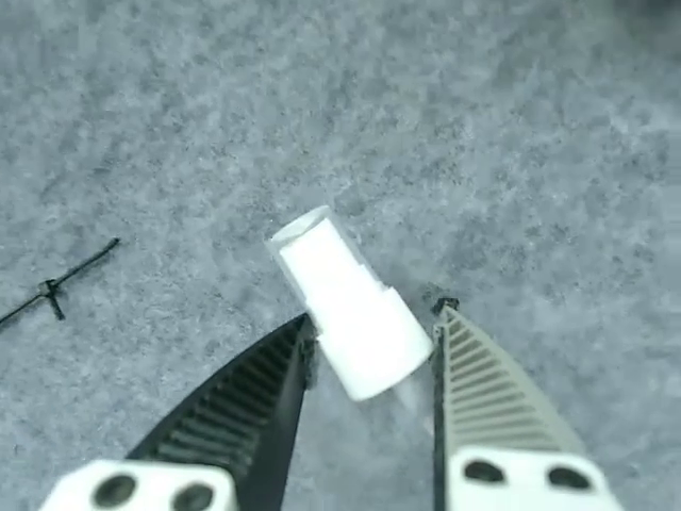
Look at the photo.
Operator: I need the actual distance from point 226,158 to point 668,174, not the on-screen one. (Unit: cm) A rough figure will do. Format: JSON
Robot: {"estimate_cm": 12}
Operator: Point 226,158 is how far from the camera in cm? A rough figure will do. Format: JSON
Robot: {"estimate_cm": 14}
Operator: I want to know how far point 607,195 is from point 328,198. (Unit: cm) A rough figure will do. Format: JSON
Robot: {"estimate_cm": 8}
